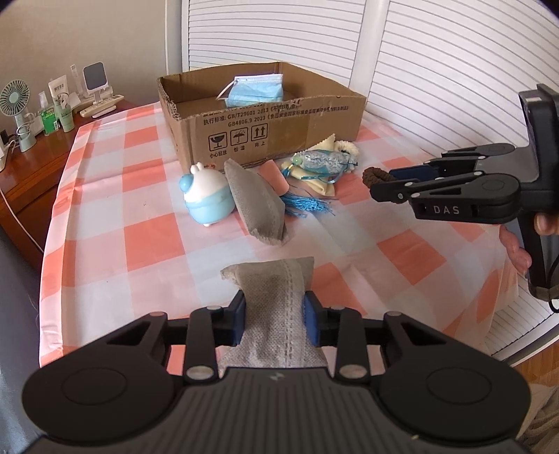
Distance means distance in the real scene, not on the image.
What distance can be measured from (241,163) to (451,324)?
0.28 meters

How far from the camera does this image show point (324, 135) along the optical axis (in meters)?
0.32

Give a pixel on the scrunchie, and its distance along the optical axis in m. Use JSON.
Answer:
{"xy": [376, 175], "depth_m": 0.240}

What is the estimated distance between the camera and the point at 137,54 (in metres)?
0.70

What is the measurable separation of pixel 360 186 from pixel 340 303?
160 mm

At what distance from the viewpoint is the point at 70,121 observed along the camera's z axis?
469 mm

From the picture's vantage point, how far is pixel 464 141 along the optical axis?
15.86 inches

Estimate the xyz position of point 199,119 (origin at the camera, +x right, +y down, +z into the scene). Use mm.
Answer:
(-74, -110, 225)

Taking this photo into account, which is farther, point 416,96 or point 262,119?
point 416,96

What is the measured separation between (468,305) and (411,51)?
473 millimetres

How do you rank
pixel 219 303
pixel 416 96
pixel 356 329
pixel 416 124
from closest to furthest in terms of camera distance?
1. pixel 356 329
2. pixel 219 303
3. pixel 416 96
4. pixel 416 124

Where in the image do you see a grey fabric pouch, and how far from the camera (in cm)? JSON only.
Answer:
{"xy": [269, 279], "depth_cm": 15.1}

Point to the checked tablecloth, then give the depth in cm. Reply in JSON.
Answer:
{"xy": [140, 238], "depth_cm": 22.0}

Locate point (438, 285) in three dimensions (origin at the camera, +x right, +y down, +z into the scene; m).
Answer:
(0.152, 0.048, 0.206)

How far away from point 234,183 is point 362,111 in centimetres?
22.9

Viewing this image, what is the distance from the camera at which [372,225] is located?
254 mm

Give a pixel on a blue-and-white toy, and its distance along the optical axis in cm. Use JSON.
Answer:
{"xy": [206, 199], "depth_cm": 20.9}

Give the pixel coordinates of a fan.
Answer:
(16, 105)

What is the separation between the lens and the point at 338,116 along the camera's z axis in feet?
1.01

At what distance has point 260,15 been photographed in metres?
0.55

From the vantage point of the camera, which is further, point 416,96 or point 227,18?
point 227,18

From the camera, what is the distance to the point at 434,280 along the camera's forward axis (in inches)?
8.25
